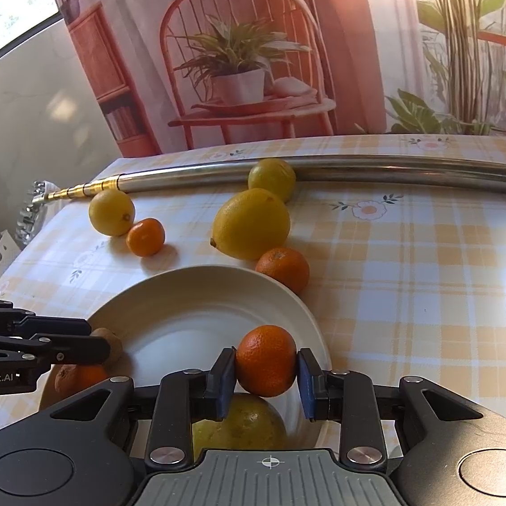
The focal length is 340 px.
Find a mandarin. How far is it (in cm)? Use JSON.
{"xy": [265, 358], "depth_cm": 13.0}
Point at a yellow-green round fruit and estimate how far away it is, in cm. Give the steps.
Location: (273, 175)
Edge pixels: (251, 168), (294, 185)
Apparent size = √((294 - 251)² + (185 - 168)²) = 46 px
True size ≈ 4.4 cm
Depth = focal length × true size / apparent size = 340 × 4.4 / 46 = 32.5 cm
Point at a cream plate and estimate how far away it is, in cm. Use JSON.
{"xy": [173, 322], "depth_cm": 24.3}
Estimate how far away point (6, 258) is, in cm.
98.8
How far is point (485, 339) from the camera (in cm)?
17.4
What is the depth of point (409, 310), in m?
0.206
